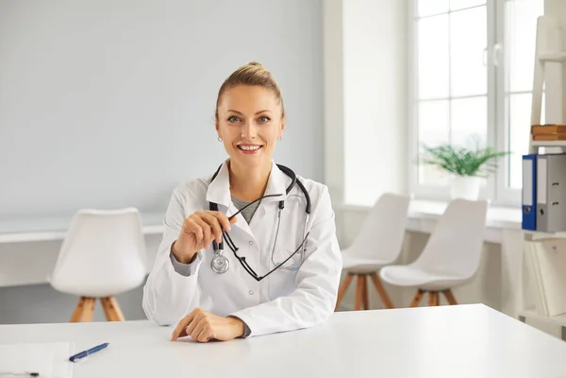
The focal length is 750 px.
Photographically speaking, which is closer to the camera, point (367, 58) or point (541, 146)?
point (541, 146)

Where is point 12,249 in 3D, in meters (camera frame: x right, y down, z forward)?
(-1.37, 0.31, 3.81)

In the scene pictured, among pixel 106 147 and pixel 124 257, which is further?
pixel 106 147

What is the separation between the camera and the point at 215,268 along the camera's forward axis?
74.4 inches

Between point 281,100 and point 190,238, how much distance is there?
0.54 meters

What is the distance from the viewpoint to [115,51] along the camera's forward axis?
4402 millimetres

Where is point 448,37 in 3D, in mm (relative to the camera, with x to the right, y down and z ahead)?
(1022, -934, 4645)

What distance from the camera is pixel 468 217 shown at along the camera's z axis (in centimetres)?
367

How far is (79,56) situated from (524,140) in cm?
255

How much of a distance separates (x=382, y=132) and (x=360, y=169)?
28 cm

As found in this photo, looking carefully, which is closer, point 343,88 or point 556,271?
point 556,271

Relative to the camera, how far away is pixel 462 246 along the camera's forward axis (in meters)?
3.66

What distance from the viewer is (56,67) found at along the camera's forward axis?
427 cm

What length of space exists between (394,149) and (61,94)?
83.6 inches

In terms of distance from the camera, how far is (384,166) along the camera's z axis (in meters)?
4.92

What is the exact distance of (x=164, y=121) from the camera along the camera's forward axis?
4.54 metres

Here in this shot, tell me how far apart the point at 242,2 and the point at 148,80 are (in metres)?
0.81

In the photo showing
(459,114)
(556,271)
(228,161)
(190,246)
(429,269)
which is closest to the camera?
(190,246)

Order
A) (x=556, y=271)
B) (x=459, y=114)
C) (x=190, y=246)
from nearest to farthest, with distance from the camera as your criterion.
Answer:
(x=190, y=246), (x=556, y=271), (x=459, y=114)

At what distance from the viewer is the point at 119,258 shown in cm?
354

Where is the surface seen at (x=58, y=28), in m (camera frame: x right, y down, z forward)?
(-1.27, -0.91, 4.26)

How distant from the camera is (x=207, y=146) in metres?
4.65

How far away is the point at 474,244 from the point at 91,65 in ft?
7.77
